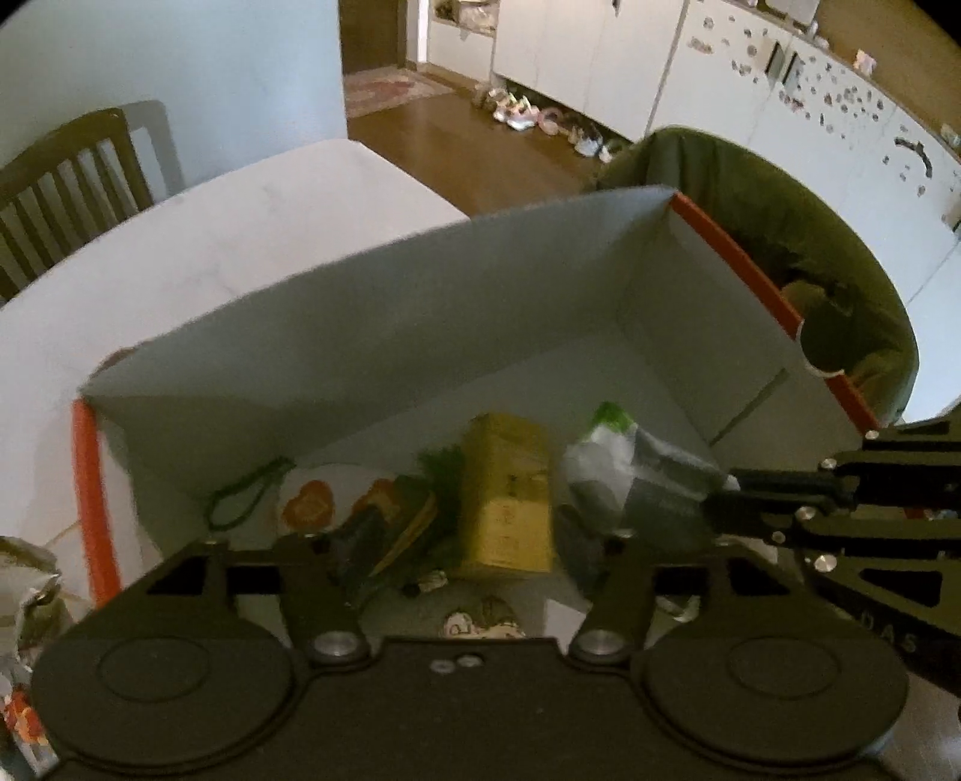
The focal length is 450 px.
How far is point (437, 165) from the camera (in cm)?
165.5
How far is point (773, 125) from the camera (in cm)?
101.8
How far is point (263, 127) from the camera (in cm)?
85.9
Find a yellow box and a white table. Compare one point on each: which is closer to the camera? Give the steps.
Yellow box: pixel (508, 493), depth ~ 18.2 cm
White table: pixel (211, 253), depth ~ 28.9 cm
Compare the depths: 18.2 < 28.9
Closer: yellow box
